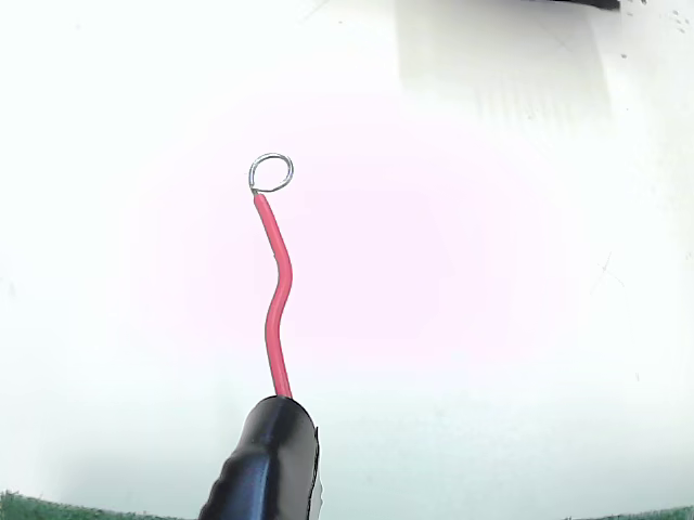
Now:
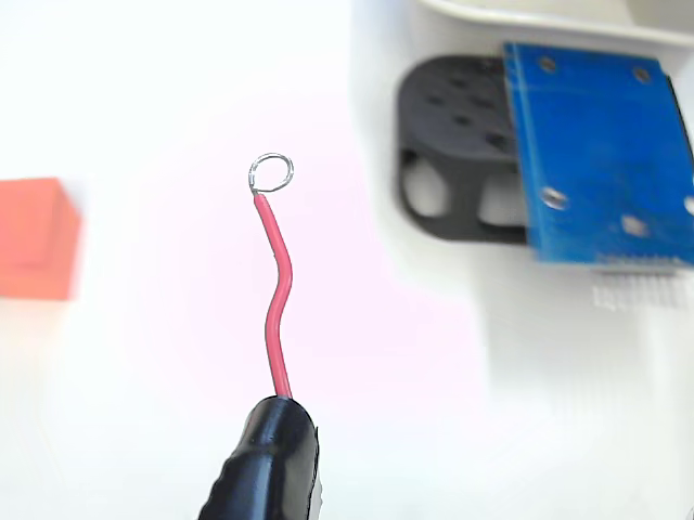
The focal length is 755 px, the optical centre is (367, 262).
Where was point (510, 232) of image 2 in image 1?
out of view
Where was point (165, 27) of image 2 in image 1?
out of view
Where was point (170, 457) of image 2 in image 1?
[11, 225]
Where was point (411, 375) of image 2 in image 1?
[308, 117]
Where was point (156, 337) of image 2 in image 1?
[17, 98]
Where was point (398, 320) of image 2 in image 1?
[295, 60]
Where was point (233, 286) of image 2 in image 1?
[108, 39]
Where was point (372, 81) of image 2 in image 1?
out of view
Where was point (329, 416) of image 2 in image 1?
[201, 165]
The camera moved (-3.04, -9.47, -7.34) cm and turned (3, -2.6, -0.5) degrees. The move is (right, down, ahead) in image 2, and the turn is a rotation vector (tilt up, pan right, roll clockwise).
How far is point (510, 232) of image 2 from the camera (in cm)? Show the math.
Same point in image 1: out of view, so can't triangulate
Depth by eye ≈ 38.7 cm
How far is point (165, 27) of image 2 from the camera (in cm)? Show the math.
Same point in image 1: out of view, so can't triangulate
Depth by eye ≈ 46.4 cm
